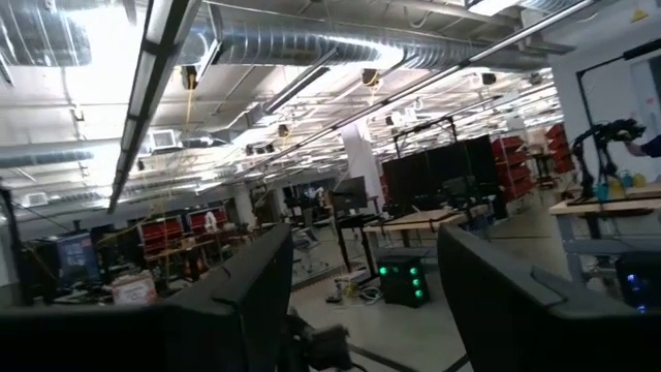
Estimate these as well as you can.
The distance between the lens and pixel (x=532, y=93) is 16.1 ft.
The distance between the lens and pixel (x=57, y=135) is 11.9 ft.
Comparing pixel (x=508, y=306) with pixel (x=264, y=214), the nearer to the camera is pixel (x=508, y=306).
